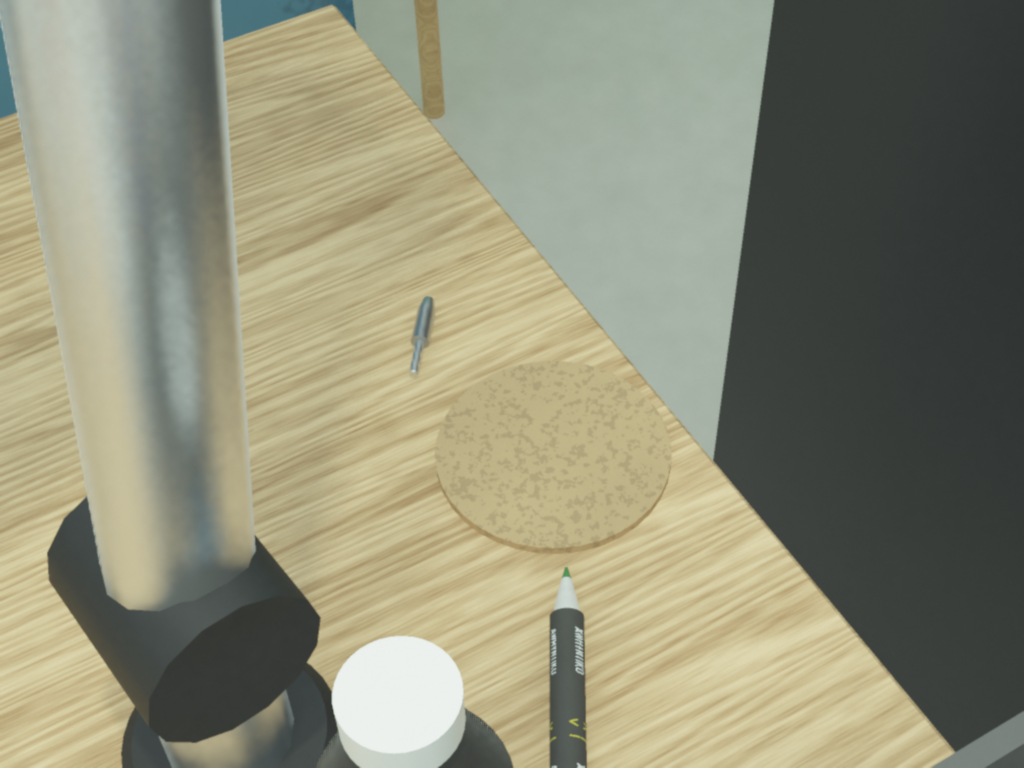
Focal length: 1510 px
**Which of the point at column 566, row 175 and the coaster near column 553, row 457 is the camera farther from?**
point at column 566, row 175

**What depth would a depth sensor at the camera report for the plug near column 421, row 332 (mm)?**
633

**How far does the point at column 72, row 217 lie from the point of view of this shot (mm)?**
303

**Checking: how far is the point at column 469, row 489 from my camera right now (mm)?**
584

